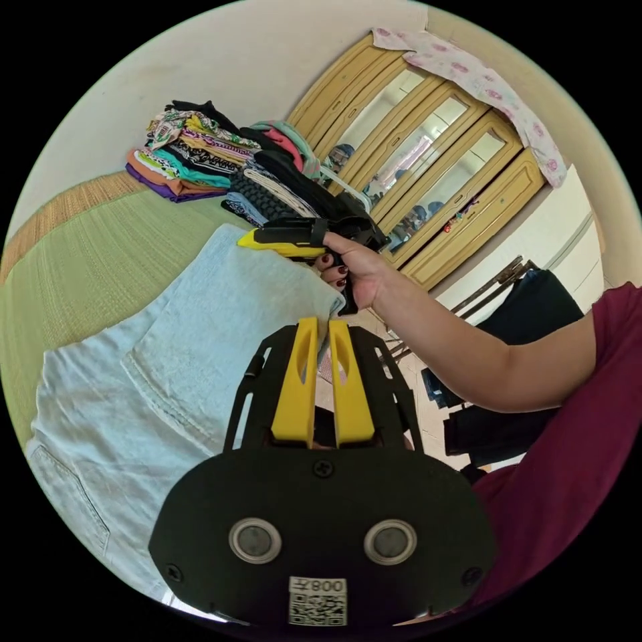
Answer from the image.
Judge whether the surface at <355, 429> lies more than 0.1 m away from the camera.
Nope.

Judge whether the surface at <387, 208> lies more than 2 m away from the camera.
Nope.

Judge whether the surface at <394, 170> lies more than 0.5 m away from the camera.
Yep.

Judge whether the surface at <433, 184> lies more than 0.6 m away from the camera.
Yep.

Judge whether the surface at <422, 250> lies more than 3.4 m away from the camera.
Nope.

